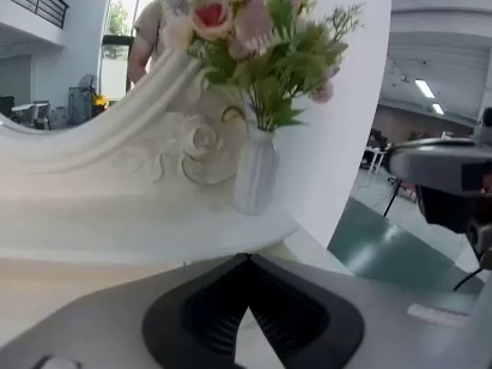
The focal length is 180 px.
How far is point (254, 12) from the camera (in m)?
0.114
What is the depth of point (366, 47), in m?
0.441
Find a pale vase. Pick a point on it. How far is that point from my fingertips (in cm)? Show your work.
Where the fingertips would meet: at (259, 254), depth ≈ 11.0 cm
Pale vase: at (255, 173), depth ≈ 24.4 cm
Ahead = object depth - fingertip depth = 24.4 - 11.0 = 13.4 cm
Right of the fingertips ≈ 0.4 cm
Down from the fingertips ≈ -5.1 cm
Distance = √(ahead² + right² + down²) = √(13.4² + 0.4² + (-5.1)²) = 14.3 cm
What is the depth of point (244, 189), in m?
0.256
